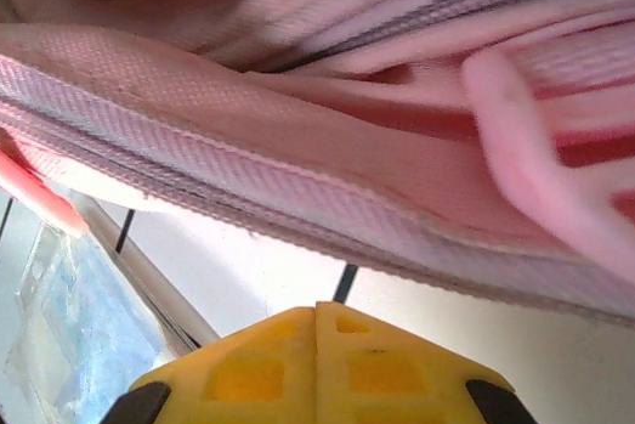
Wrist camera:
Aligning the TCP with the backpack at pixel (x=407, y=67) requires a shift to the right.
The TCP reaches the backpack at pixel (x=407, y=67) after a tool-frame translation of 1.7 cm right, 4.7 cm up and 1.8 cm forward.
